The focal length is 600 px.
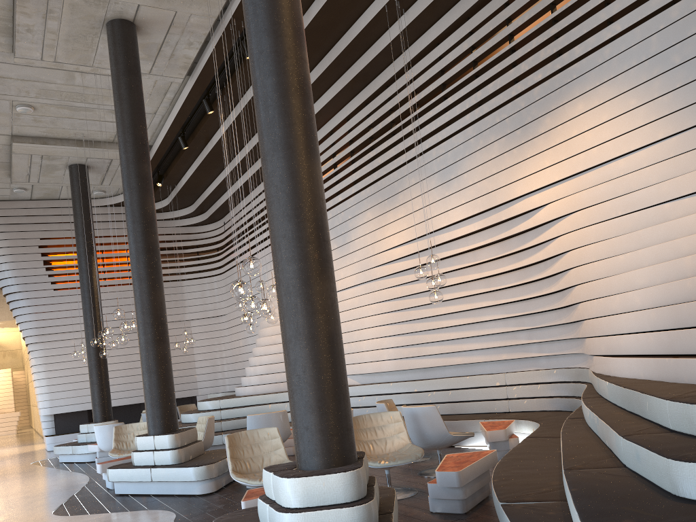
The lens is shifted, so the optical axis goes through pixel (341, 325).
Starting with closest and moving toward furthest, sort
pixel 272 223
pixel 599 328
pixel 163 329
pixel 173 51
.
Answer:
pixel 272 223 → pixel 599 328 → pixel 163 329 → pixel 173 51

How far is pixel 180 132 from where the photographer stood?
38.0ft

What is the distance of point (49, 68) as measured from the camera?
8856 mm

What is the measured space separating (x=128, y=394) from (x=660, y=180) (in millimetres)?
13241

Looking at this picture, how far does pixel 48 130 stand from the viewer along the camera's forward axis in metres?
10.9

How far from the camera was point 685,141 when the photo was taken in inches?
197

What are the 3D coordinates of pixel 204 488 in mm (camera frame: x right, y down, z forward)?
(-1561, 1854, 6837)

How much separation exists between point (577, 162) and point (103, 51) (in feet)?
21.4

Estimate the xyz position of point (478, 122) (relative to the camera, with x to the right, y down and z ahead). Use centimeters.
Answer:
(161, -239, 704)

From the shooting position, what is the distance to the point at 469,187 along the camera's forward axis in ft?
23.8

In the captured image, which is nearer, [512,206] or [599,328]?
[599,328]

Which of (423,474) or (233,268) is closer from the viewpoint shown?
(423,474)

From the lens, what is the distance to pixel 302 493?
10.9 ft

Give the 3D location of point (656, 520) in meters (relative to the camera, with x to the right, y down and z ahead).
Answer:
(1.24, 0.77, 2.36)

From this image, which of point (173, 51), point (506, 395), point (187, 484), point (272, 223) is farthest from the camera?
point (173, 51)

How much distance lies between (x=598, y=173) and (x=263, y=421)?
16.5 ft

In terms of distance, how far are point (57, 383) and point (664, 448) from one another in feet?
48.4

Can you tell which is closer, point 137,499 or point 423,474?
point 423,474

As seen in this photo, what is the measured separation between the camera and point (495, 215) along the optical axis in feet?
22.9

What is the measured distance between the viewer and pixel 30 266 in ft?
47.9

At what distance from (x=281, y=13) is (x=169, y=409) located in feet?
16.6

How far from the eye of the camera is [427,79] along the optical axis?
7.91 metres

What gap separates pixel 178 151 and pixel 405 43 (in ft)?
20.4
